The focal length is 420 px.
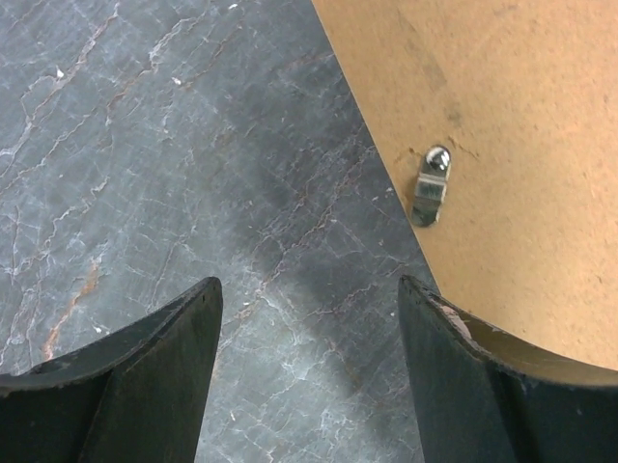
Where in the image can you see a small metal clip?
[429,183]

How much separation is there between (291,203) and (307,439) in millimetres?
160

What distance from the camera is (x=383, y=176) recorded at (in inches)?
10.50

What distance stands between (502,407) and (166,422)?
68 mm

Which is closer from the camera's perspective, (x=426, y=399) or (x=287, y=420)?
(x=426, y=399)

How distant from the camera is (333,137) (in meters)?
0.267

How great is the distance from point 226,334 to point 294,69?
179 millimetres

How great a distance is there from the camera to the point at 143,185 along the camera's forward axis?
0.277 meters

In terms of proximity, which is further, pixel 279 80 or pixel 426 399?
pixel 279 80

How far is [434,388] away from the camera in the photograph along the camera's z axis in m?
0.105

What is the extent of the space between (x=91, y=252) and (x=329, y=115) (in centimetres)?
18.4

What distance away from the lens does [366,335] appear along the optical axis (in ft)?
0.899

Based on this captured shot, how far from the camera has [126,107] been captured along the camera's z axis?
0.900 ft

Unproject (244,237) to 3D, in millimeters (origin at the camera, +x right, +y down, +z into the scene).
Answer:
(-42, 4, 275)

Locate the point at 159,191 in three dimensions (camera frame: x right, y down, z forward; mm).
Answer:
(-98, -26, 276)

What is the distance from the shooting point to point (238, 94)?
0.883 feet

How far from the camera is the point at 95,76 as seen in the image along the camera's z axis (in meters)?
0.274
